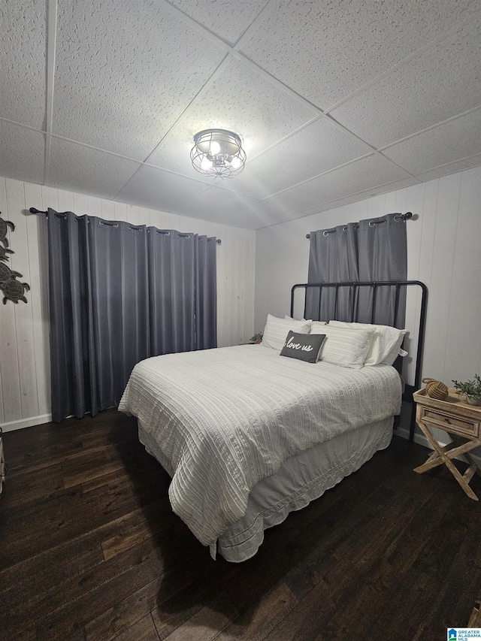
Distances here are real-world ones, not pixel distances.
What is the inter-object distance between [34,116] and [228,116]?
1.15m

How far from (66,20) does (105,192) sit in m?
1.89

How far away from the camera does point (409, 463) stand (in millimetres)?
2184

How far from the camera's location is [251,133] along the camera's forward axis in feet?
5.60

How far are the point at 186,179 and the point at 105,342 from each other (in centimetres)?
194

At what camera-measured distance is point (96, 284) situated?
9.48 ft

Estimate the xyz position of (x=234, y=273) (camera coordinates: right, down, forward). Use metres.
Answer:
(-0.10, -0.72, 4.11)

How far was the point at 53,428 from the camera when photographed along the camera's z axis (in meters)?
2.67

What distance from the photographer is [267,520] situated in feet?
4.98

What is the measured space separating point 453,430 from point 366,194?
2.25m

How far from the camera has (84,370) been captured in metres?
2.93

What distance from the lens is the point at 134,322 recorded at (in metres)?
3.19

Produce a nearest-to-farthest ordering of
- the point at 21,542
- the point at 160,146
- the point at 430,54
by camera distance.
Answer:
the point at 430,54, the point at 21,542, the point at 160,146

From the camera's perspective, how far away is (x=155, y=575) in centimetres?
128

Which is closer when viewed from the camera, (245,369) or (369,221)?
(245,369)

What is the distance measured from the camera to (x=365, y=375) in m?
2.12

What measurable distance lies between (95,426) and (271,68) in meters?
3.16

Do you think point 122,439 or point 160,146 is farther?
point 122,439

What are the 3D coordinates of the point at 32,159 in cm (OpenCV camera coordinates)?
(-163, -126, 208)

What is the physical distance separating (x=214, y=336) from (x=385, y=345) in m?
2.21

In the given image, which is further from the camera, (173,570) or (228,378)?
(228,378)

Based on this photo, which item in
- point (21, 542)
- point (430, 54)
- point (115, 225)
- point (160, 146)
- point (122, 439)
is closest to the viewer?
point (430, 54)

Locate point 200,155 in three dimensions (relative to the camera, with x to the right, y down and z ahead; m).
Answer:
(-0.28, -1.15, 1.84)
